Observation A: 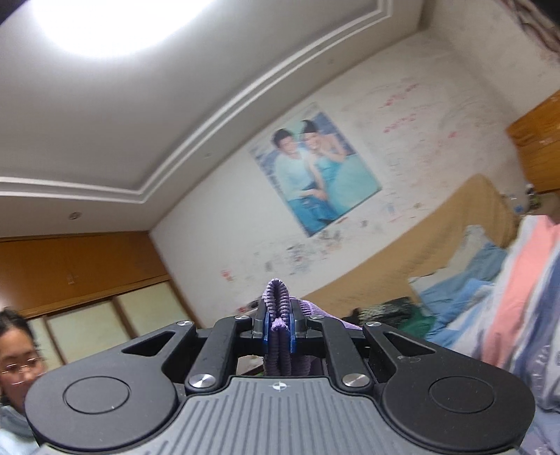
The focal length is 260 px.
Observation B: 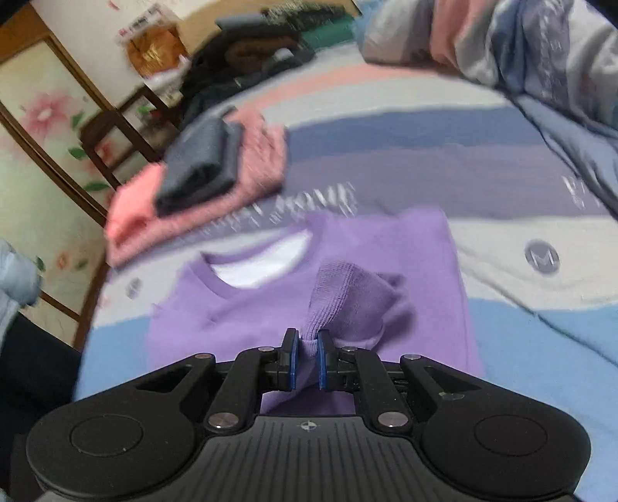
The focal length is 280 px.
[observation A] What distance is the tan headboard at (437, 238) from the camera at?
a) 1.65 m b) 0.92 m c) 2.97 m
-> a
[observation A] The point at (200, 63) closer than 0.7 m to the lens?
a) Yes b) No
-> b
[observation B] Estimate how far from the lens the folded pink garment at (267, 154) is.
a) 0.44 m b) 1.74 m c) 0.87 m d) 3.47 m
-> a
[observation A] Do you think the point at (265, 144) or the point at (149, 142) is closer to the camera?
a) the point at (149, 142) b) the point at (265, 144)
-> a
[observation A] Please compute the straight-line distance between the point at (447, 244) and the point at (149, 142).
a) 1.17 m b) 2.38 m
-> b
